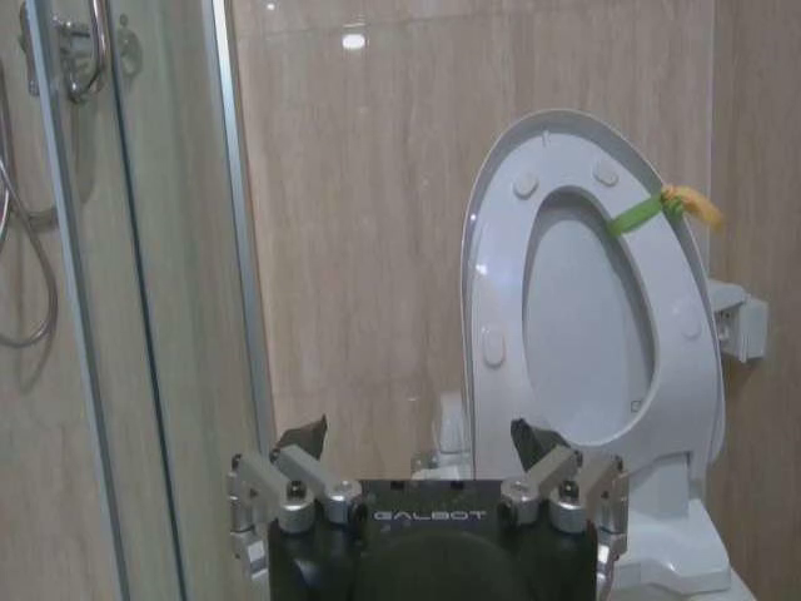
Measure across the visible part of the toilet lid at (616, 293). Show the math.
Actual size ≈ 36.7 cm
Opposite edges: (464, 301), (705, 289)
Size in the image = √((705 - 464)² + (301 - 289)²) = 241 px
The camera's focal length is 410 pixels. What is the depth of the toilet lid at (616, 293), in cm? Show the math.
Depth = focal length · actual size / size in the image = 410 · 36.7 / 241 = 62.4 cm
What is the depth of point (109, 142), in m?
0.59
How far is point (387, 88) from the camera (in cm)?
87.6
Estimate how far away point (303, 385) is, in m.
0.94
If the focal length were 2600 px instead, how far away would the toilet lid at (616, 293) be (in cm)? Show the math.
Depth = focal length · actual size / size in the image = 2600 · 36.7 / 241 = 395.9 cm
